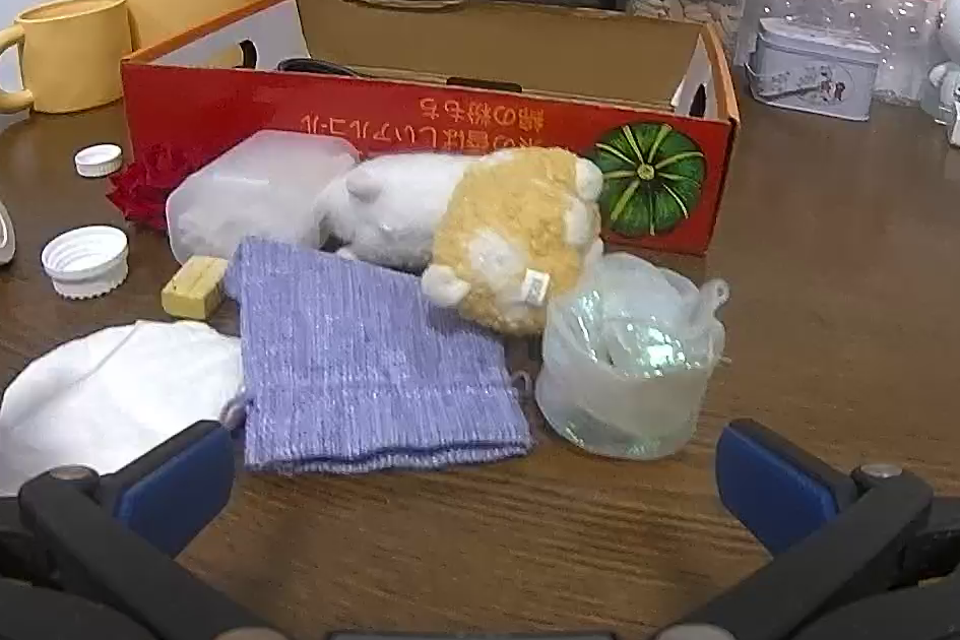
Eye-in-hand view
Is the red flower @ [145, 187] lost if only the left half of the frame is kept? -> no
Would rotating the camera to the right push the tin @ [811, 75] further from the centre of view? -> no
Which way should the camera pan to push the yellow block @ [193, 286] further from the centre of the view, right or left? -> right
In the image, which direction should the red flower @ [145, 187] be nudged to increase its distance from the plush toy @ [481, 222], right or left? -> left
